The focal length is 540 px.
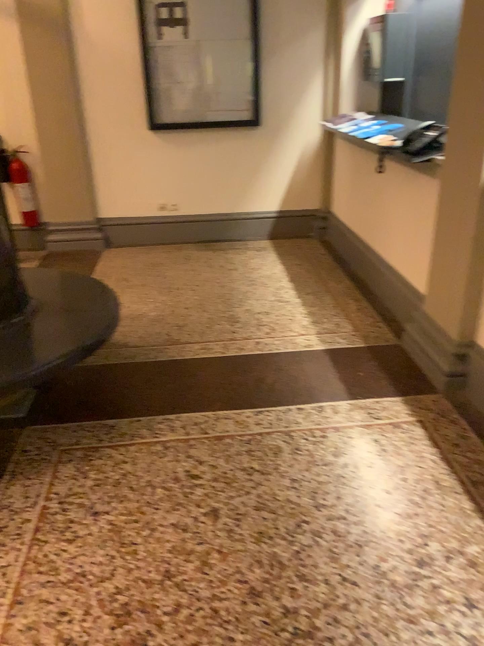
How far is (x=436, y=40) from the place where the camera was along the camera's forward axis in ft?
12.0

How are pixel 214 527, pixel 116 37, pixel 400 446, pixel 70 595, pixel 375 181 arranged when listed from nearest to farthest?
pixel 70 595 → pixel 214 527 → pixel 400 446 → pixel 375 181 → pixel 116 37

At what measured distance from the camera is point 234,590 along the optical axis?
161cm

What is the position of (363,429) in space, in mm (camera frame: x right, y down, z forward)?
(530, 491, 2328)

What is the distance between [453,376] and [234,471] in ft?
3.91

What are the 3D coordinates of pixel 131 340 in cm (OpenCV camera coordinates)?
(-64, 14, 314)

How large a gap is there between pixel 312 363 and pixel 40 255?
2.87 m

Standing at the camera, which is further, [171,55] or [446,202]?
[171,55]

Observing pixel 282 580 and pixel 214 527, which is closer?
pixel 282 580

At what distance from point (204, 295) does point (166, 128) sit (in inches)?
68.8

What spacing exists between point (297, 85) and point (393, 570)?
13.1 feet

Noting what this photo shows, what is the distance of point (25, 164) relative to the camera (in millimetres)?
4598

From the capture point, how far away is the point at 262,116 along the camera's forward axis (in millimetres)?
4633

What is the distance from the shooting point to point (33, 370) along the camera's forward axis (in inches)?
79.4

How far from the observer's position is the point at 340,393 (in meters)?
2.58

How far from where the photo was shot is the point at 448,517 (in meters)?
1.85

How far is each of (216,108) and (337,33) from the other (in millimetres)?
1147

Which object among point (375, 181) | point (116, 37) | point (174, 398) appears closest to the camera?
point (174, 398)

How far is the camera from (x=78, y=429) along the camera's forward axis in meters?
2.37

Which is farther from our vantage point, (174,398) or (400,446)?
(174,398)

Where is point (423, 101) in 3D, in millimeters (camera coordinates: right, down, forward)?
(1302, -1531, 3820)

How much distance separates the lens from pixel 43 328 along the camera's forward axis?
231 centimetres

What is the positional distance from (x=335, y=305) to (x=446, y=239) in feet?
3.41
